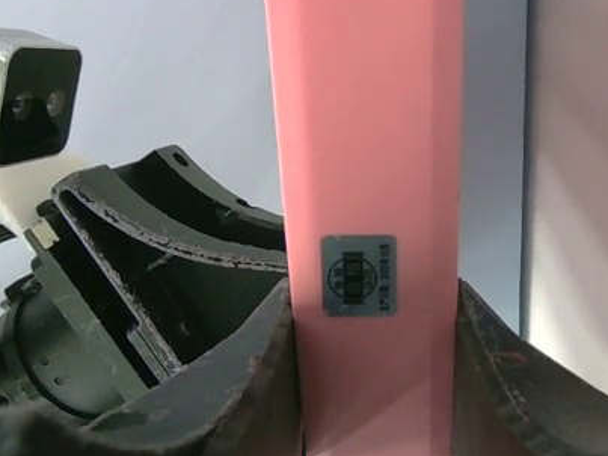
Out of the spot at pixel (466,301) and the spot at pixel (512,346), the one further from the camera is the spot at pixel (466,301).
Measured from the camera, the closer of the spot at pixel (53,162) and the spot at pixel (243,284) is the spot at pixel (243,284).
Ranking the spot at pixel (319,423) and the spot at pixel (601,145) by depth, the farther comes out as the spot at pixel (601,145).
